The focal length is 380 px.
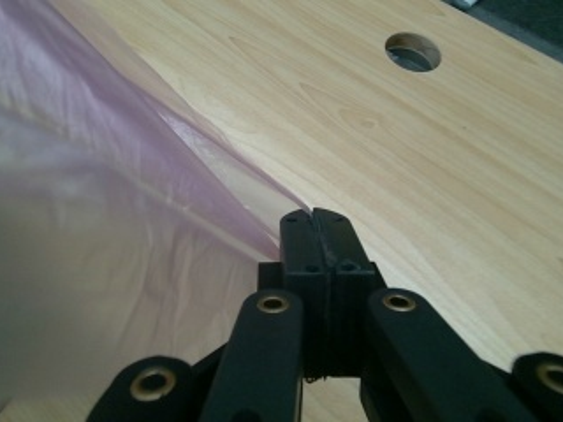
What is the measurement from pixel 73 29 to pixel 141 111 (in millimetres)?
106

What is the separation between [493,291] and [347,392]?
11.1 cm

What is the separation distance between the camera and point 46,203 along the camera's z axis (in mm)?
236

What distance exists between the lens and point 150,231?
0.23 m

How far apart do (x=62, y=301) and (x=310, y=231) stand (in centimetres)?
17.5

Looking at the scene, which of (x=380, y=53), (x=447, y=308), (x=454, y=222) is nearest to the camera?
(x=447, y=308)

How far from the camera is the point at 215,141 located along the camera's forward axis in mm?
265

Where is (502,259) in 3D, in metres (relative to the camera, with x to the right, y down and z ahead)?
(0.141, 0.031, 0.245)

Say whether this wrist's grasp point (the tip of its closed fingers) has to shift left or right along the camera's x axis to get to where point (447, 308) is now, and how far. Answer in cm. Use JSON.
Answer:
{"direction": "right", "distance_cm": 9.1}

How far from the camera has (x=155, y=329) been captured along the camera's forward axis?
8.24 inches

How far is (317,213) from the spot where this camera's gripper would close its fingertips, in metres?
0.01

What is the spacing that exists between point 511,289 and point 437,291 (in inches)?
1.89

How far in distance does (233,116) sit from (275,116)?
0.03 meters

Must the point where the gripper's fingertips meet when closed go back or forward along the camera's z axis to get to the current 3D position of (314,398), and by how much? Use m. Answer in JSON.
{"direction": "forward", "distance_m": 0.086}

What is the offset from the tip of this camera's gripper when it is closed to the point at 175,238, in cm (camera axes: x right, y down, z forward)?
(-7.2, 1.0, 11.9)

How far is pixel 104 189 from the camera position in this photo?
0.24 m

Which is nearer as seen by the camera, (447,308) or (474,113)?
(447,308)

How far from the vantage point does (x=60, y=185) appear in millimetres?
240

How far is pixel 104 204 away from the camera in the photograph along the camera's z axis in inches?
9.36

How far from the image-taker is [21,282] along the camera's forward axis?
0.21 meters

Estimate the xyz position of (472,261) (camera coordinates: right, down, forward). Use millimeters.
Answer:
(121, 32, 243)

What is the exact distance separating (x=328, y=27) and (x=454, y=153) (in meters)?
0.16

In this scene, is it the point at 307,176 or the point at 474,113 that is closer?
the point at 307,176

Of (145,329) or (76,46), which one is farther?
(76,46)

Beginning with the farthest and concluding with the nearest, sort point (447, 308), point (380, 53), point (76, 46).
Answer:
point (380, 53)
point (76, 46)
point (447, 308)

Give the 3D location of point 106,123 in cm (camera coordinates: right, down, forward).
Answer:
(-11.7, -5.8, 25.4)

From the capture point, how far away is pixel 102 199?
9.40 inches
